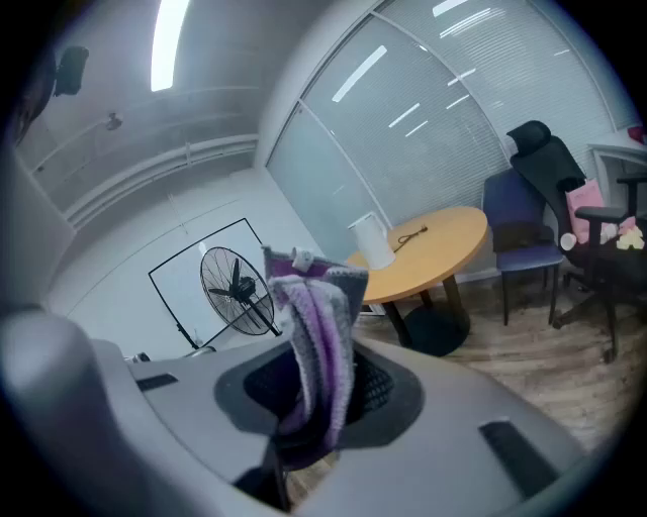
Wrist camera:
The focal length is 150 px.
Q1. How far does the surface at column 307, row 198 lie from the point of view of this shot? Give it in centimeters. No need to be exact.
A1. 184 centimeters

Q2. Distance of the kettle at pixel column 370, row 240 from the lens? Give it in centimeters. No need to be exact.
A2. 68 centimeters

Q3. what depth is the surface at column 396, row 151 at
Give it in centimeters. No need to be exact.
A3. 98 centimeters

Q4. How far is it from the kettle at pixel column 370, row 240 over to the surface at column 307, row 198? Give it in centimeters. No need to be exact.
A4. 140 centimeters

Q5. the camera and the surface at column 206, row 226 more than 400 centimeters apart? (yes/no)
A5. no

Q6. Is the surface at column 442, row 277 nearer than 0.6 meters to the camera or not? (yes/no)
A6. yes

